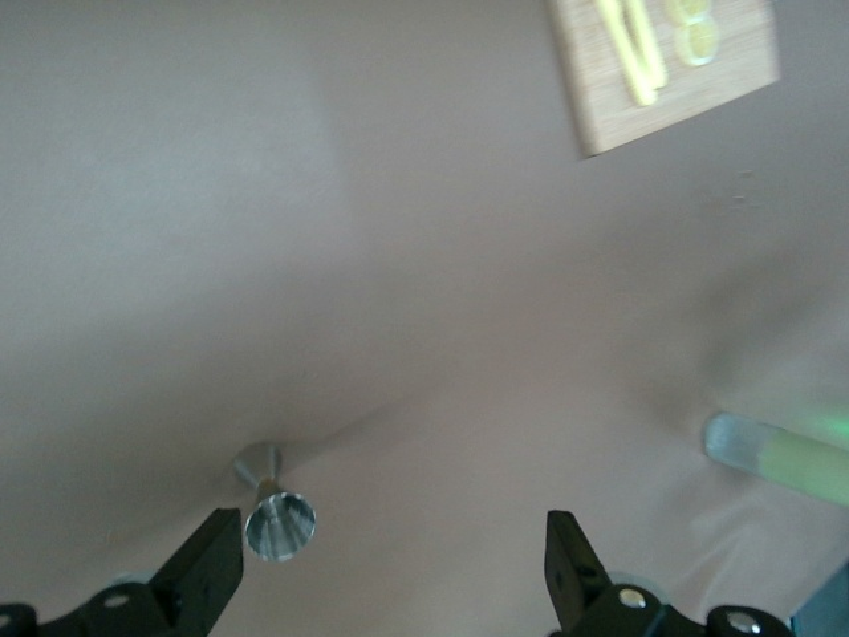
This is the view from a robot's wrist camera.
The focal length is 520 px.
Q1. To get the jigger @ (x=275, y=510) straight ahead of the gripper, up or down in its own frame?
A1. You'd move down.

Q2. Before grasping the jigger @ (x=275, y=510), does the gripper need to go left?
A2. Yes

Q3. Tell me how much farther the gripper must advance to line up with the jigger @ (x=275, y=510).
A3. 18.7 cm more.

